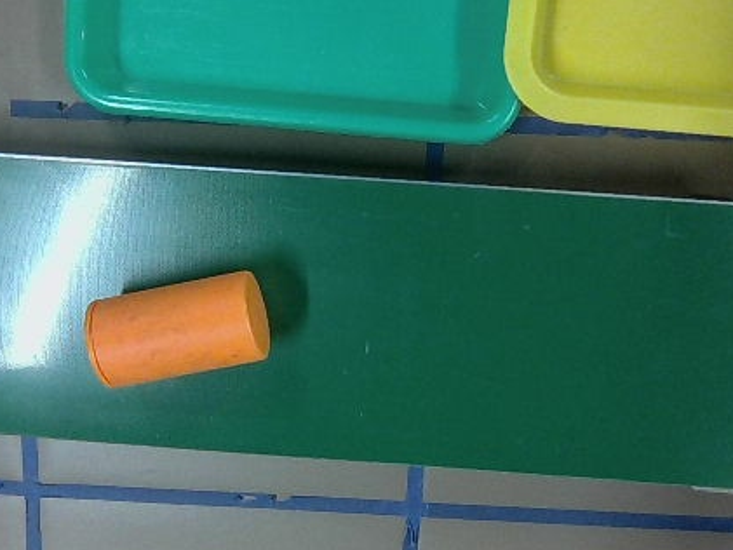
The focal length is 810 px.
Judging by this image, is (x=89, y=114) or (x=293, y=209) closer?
(x=293, y=209)

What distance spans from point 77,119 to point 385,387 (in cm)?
24.0

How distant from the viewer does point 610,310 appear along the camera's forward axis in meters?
0.412

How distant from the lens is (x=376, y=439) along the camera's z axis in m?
0.426

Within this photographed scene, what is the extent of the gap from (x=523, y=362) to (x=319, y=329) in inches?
4.21

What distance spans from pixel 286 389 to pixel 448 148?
0.167 meters

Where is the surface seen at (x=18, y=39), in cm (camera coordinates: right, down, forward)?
(-20.1, -13.6, 47.3)

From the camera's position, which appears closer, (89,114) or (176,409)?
(176,409)

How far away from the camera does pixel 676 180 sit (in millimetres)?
469

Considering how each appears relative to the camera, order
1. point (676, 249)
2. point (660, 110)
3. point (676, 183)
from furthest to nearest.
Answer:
point (676, 183) → point (660, 110) → point (676, 249)

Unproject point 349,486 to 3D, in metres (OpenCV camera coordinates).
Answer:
(-0.011, 0.133, 0.505)

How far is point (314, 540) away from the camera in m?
0.512

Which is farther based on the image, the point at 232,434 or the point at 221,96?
the point at 221,96

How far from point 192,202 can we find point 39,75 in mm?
142

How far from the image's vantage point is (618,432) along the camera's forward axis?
0.419 metres

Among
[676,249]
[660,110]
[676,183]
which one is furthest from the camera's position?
[676,183]

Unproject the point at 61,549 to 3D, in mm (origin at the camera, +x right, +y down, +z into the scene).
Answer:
(-198, 178, 521)

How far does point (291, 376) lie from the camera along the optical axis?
42.5 centimetres

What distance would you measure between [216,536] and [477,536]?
0.547 ft

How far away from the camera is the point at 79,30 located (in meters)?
0.448

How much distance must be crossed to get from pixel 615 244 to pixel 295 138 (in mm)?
190

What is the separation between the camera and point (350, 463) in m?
0.503

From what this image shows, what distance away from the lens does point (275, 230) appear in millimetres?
416
